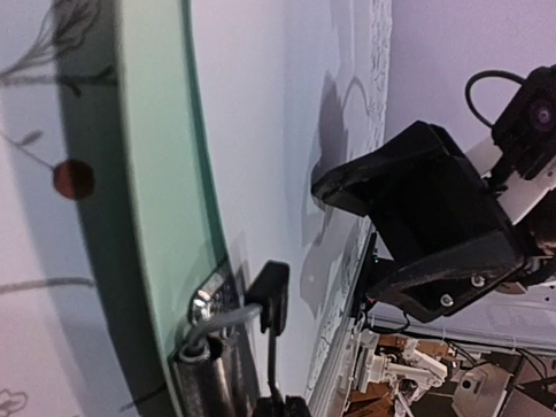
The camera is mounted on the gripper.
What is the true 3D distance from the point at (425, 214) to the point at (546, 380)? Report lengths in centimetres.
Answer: 89.8 cm
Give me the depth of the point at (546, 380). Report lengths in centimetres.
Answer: 74.8 cm
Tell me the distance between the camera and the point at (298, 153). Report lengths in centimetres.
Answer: 15.3 cm
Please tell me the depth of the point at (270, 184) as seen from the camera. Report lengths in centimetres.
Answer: 12.5 cm
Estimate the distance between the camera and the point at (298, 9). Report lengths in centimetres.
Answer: 13.0 cm
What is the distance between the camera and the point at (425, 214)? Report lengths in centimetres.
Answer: 20.9 cm
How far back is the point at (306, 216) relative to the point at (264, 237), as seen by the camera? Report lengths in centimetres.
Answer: 5.3 cm
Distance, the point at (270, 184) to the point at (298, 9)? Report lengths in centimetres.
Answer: 6.5 cm
